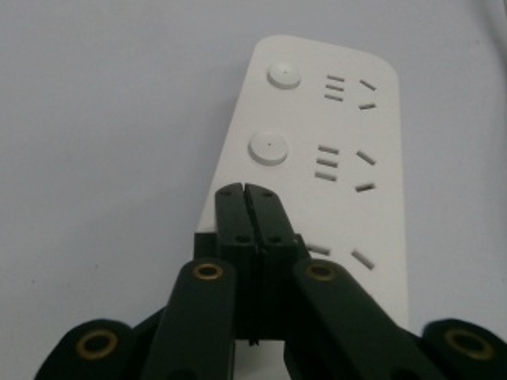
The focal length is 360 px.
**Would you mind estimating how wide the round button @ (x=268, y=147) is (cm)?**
About 1.5 centimetres across.

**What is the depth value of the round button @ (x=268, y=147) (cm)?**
12.9 centimetres from the camera.

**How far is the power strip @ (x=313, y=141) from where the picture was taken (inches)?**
The depth is 5.3 inches.

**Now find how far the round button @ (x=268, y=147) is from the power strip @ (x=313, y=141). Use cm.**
2.0 centimetres or so.

